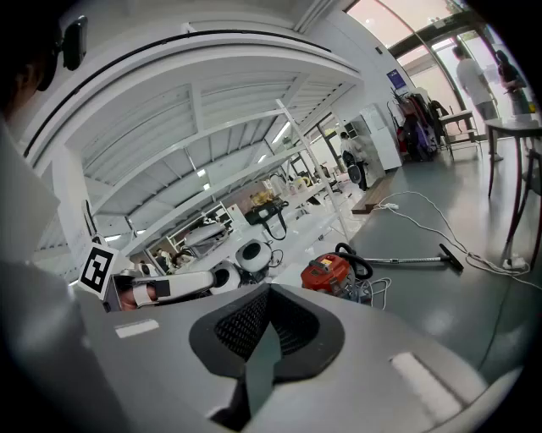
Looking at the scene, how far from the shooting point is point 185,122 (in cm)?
146.8

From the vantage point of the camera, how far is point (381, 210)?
1.439 m

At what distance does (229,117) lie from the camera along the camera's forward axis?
1.990 m

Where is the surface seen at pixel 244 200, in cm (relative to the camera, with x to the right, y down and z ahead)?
(-130.0, -83.7, 590.3)

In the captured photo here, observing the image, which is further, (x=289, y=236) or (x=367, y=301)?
(x=289, y=236)

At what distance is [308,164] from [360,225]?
4.669 metres

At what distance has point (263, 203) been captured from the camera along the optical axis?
105.1 centimetres

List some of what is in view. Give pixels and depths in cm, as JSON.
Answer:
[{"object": "vacuum cleaner", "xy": [329, 273], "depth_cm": 60.4}]

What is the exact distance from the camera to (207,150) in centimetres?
109.3

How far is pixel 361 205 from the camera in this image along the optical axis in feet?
7.467

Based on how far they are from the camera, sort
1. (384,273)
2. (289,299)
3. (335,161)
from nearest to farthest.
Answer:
1. (289,299)
2. (384,273)
3. (335,161)

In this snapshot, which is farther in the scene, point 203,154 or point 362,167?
point 362,167

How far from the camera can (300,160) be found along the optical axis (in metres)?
6.092

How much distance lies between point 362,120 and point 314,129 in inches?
94.61

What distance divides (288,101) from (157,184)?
9.796 ft

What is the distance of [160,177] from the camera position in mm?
945

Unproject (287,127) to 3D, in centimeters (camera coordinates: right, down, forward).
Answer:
(45.7, -267.7, 325.3)

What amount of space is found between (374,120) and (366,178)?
170.8 cm
